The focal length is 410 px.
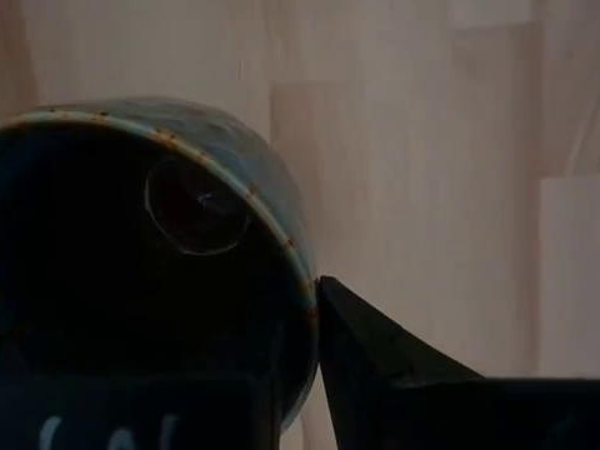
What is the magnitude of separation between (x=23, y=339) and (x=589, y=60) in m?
0.277

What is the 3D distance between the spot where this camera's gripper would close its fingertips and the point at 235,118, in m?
0.115

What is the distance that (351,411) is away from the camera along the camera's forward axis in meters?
0.074

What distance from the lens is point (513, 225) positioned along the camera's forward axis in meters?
0.226

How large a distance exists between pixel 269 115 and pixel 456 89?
96 millimetres

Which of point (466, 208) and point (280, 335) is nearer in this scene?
point (280, 335)

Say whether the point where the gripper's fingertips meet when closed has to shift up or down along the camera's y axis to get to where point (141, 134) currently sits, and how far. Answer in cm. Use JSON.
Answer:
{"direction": "up", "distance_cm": 3.7}

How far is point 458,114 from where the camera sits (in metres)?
0.212

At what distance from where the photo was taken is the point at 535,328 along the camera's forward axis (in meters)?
0.237

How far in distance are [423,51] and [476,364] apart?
0.171 metres

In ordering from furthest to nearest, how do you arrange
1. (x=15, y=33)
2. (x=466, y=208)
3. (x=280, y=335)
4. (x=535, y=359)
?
(x=535, y=359), (x=466, y=208), (x=15, y=33), (x=280, y=335)

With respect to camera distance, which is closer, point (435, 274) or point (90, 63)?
point (90, 63)

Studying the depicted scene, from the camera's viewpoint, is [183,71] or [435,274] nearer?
[183,71]

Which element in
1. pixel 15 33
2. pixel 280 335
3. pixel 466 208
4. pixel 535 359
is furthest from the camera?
pixel 535 359

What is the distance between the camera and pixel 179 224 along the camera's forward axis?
18.7 centimetres

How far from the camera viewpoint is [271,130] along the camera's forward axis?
0.198m

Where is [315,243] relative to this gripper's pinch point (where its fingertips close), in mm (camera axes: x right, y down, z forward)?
(6, -11, 99)

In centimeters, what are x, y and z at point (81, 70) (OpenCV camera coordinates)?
(-10.1, -7.2, 18.0)

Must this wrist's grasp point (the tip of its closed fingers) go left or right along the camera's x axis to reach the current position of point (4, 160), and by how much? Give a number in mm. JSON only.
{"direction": "left", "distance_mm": 71}

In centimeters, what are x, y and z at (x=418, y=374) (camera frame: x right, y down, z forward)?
(1.7, 2.2, 6.0)

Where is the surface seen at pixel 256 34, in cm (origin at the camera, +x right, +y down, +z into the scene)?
(-2.1, -9.0, 19.1)

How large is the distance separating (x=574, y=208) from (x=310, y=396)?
0.176m

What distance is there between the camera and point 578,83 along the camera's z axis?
0.220m

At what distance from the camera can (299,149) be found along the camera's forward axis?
20.1 centimetres

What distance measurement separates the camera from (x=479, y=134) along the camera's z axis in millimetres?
215

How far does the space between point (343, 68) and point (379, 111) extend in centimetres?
2.8
